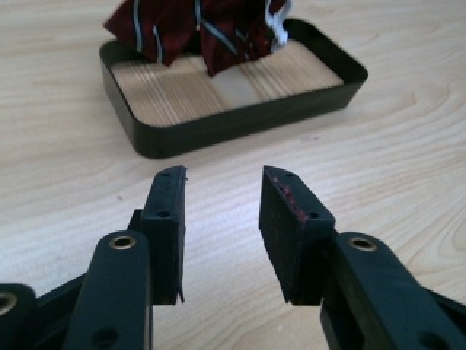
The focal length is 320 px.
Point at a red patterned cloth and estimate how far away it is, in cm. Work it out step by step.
Position in the image: (153, 25)
Endpoints: (118, 37), (286, 37)
Size in the image = 286 - 118 = 168 px
Physical size ≈ 11.6 cm
Depth = focal length × physical size / size in the image = 320 × 11.6 / 168 = 22.1 cm
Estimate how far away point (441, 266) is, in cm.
19.0
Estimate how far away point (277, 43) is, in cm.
22.4
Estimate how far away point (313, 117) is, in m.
0.257
